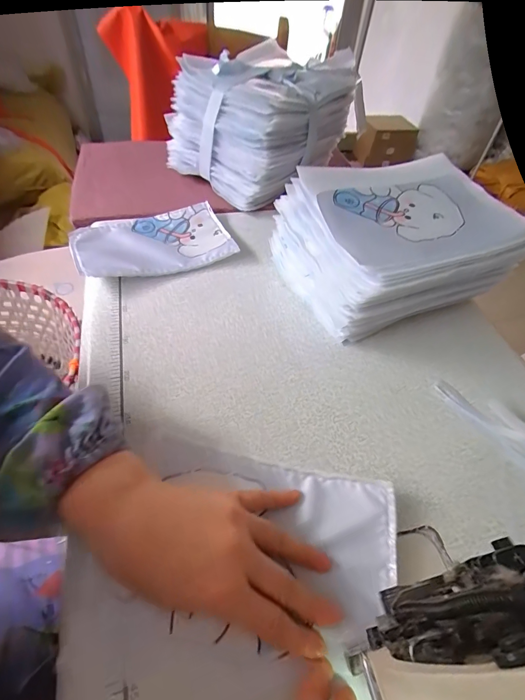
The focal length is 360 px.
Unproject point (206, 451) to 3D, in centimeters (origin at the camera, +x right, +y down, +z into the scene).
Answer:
(-5.1, 9.2, 32.4)

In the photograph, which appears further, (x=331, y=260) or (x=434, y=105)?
(x=434, y=105)

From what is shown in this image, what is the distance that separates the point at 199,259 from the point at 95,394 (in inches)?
11.04

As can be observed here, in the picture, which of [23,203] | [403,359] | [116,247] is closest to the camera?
[403,359]

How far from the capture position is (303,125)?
526 mm

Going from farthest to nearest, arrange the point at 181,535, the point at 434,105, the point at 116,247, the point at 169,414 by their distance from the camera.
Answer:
the point at 434,105, the point at 116,247, the point at 169,414, the point at 181,535

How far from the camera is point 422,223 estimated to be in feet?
1.331

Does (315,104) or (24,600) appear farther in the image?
(315,104)

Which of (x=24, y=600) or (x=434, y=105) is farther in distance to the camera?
(x=434, y=105)

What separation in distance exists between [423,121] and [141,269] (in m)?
2.419

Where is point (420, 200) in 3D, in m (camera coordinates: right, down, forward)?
(0.191, -0.181, 0.435)

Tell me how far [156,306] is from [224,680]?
35.5cm

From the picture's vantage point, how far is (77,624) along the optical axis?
0.780 feet

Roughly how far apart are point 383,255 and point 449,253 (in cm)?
7.4

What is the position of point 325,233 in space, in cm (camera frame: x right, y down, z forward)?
(6.7, -12.6, 38.5)

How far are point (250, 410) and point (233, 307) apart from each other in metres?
0.144

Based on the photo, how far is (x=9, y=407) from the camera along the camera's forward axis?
253mm

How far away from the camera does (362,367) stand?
404mm

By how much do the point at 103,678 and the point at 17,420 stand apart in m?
0.177

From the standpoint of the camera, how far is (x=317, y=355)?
413 millimetres

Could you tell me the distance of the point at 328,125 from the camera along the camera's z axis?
57.0 centimetres

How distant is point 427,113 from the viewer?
2.111m

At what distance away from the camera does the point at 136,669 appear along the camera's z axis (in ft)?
0.764
